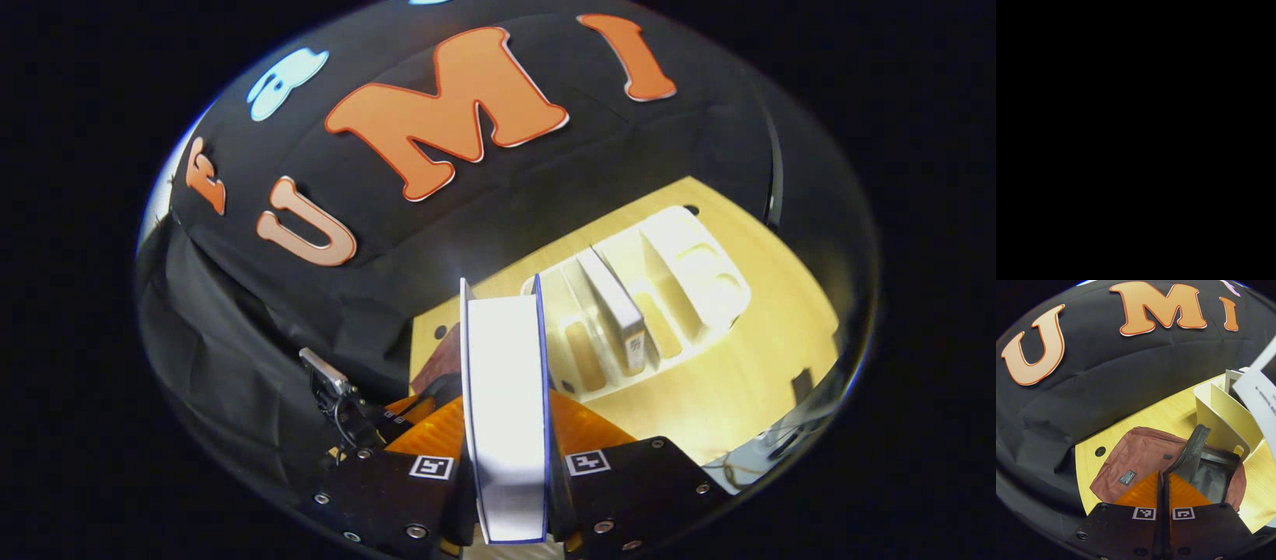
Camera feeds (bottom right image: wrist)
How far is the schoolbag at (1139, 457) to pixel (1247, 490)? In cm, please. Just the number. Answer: 34.7
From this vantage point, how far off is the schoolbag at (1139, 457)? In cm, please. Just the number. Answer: 34.8
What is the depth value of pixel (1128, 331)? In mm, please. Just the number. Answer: 316
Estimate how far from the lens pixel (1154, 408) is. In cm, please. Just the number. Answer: 60.7
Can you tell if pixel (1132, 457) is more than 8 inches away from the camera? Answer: yes
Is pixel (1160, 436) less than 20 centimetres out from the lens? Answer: no
